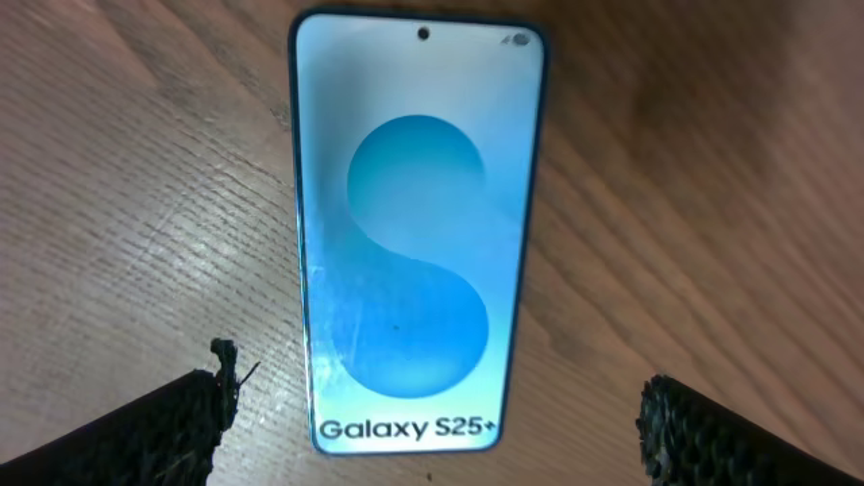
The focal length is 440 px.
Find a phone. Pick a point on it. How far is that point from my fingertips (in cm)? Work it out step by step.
Where the fingertips would meet: at (430, 398), depth ≈ 9.5 cm
Phone: at (419, 89), depth ≈ 13.0 cm
Forward = object depth - fingertip depth = 13.0 - 9.5 = 3.5 cm
Right of the fingertips ≈ -0.4 cm
Down from the fingertips ≈ -7.9 cm
Straight-line distance = √(forward² + right² + down²) = √(3.5² + (-0.4)² + (-7.9)²) = 8.6 cm
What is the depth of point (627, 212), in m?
0.16
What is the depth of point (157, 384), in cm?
15.9
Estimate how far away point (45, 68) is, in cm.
12.3
